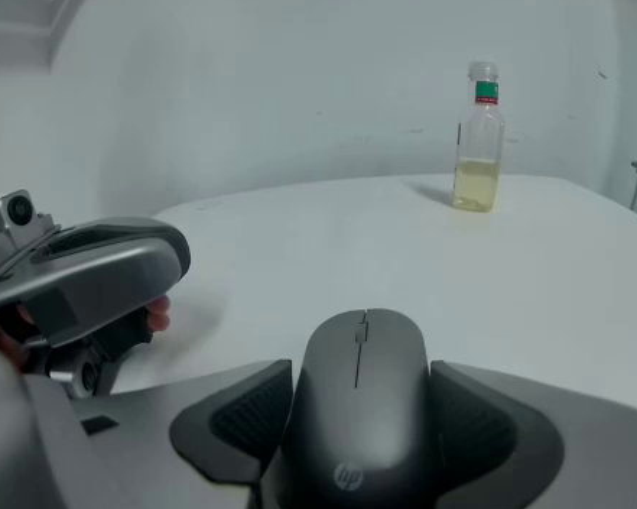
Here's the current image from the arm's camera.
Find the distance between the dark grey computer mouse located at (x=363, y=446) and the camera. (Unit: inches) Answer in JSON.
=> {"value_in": 2.3}
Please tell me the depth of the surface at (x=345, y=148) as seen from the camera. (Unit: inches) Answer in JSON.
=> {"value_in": 23.1}
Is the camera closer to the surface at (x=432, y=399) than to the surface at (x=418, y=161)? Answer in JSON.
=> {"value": true}
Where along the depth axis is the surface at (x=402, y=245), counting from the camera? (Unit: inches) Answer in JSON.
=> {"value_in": 8.5}
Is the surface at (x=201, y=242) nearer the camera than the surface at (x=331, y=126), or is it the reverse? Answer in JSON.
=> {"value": "surface at (x=201, y=242)"}
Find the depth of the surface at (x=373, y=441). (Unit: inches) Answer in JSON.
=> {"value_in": 2.3}
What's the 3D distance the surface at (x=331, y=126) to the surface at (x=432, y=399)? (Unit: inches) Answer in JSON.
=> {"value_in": 25.1}
